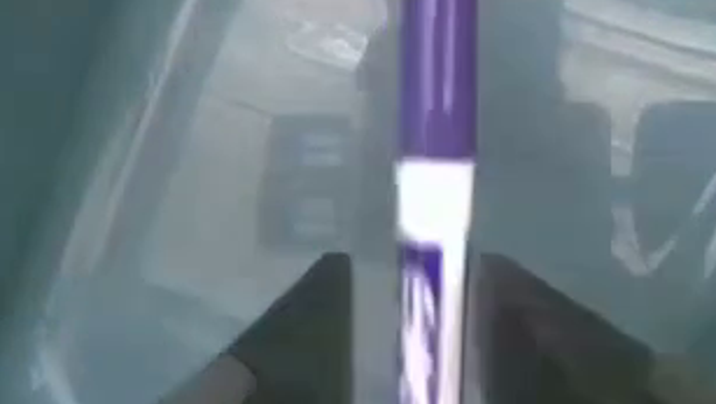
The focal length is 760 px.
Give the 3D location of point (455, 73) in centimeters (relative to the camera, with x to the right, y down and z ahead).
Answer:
(1.2, -1.6, 9.3)

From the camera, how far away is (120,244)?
0.495ft

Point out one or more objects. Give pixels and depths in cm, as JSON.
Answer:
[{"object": "purple-and-white marker", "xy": [434, 106], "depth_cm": 9.3}]

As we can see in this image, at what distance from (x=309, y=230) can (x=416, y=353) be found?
2.04 inches

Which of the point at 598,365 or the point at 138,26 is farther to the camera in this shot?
the point at 138,26

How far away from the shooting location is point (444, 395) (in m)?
0.10

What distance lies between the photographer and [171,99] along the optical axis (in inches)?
5.64

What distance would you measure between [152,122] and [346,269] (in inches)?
2.56

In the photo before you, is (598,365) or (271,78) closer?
(598,365)

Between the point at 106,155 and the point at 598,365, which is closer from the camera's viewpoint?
the point at 598,365

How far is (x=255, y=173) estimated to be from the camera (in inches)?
5.71

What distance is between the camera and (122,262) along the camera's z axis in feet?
0.50

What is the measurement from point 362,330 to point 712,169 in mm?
70

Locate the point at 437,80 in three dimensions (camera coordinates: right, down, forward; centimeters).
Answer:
(1.0, -1.5, 9.3)

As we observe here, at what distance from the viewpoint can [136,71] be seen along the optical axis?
141 mm

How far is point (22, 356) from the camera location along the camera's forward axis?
0.15 m

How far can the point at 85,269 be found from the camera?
0.500ft
